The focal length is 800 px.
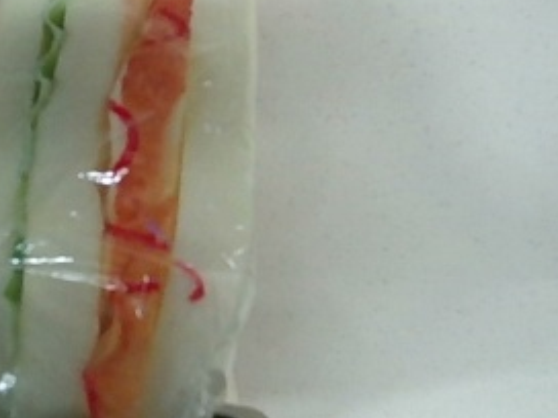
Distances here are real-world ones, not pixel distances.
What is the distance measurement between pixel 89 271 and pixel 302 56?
9.4 centimetres

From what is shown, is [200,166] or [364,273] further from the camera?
[364,273]

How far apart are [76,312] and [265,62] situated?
0.096m

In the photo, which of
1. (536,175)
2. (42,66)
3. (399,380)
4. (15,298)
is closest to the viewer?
(15,298)

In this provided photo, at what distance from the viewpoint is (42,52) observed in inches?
5.55

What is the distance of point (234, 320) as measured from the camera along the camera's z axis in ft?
0.404

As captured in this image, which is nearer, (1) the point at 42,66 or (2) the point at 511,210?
(1) the point at 42,66

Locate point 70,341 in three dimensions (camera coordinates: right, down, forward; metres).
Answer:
(-0.030, 0.019, 0.114)

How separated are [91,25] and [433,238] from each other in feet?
0.366

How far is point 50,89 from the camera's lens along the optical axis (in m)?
0.134

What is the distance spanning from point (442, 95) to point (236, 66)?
78 millimetres

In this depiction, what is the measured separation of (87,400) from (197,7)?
0.073 m

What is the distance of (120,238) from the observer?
120 mm

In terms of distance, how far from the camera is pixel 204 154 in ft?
0.424

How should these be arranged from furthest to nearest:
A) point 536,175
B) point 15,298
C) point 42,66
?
point 536,175
point 42,66
point 15,298

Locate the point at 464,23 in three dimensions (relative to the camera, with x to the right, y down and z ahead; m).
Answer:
(0.044, -0.045, 0.192)

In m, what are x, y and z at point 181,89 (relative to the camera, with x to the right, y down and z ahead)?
(-0.017, -0.021, 0.134)

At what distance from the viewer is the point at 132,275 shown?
0.118 m

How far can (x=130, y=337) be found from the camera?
0.115 m

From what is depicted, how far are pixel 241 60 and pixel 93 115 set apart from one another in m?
0.028

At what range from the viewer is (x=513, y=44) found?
0.638 ft

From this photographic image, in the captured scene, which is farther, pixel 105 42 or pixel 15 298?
pixel 105 42

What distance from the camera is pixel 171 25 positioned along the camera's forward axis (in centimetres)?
14.2
